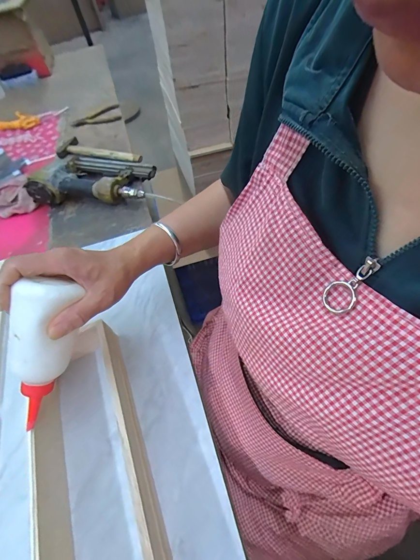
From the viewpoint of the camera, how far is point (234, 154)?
0.30 metres

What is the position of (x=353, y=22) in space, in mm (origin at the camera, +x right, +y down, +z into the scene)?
(75, -133, 142)

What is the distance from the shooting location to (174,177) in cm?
103.9

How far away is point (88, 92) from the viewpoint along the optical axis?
3.207 ft

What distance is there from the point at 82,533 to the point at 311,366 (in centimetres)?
30.2

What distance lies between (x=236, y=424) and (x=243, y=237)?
10.01 inches

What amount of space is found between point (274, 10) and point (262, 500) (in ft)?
1.63

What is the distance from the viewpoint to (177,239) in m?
0.36

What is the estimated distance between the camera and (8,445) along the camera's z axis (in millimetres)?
334

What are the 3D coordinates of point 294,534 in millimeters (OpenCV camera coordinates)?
(96, 289, 311)

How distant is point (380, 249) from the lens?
0.15m

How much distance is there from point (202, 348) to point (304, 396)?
289 millimetres

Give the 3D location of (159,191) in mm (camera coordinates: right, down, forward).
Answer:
(-187, -328, 1011)

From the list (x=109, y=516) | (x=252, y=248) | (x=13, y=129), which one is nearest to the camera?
(x=252, y=248)

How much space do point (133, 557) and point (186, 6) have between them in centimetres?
72.4

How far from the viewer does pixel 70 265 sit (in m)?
0.27

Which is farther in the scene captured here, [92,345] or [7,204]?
[7,204]

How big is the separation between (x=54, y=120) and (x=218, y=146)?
1.975 ft

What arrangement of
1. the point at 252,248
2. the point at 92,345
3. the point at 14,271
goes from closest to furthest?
1. the point at 252,248
2. the point at 14,271
3. the point at 92,345

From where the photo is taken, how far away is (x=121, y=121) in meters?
0.80

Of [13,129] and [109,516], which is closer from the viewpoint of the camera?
[109,516]

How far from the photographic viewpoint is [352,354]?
0.15 meters

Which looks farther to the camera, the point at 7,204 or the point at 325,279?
the point at 7,204
